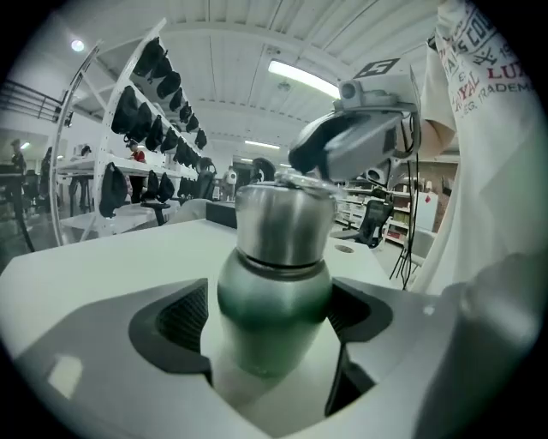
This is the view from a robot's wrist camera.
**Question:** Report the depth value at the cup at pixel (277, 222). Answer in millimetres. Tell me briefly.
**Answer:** The cup at pixel (277, 222) sits 66 millimetres from the camera.

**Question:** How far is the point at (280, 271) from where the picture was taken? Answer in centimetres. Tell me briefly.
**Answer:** The z-distance from the camera to the point at (280, 271) is 7.1 centimetres.

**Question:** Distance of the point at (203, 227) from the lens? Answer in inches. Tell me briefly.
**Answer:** The depth of the point at (203, 227) is 15.7 inches.

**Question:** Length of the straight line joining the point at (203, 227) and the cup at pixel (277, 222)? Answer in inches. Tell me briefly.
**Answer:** The distance separating the point at (203, 227) and the cup at pixel (277, 222) is roughly 16.0 inches.

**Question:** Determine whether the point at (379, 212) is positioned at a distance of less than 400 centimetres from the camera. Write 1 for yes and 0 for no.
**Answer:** 1

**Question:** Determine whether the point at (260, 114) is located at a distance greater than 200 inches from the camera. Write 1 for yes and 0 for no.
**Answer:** 0

